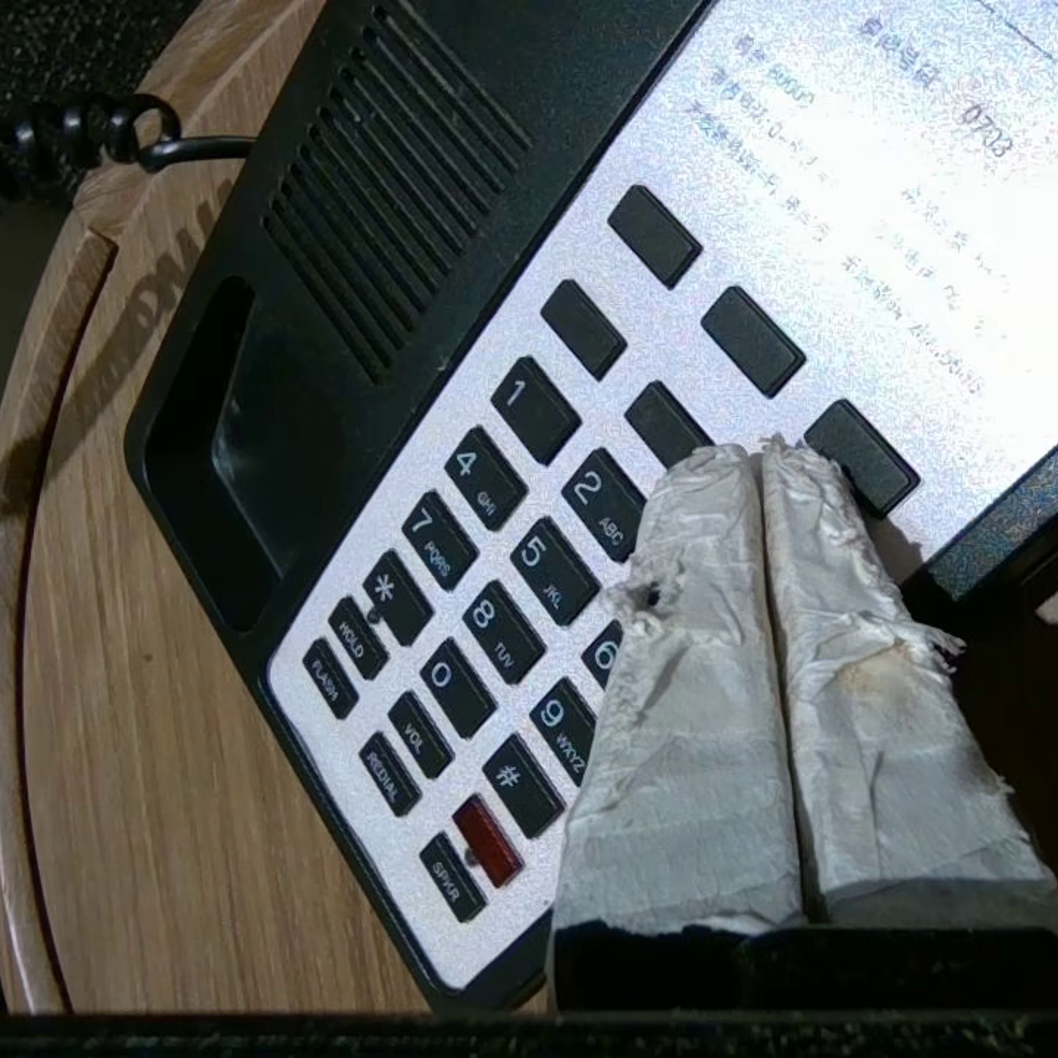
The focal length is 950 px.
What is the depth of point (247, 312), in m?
0.201
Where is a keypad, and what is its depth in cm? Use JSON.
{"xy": [482, 475], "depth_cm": 16.2}
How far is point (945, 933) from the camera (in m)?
0.067
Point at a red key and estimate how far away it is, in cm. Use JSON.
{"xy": [475, 820], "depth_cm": 16.8}
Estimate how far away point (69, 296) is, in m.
0.278
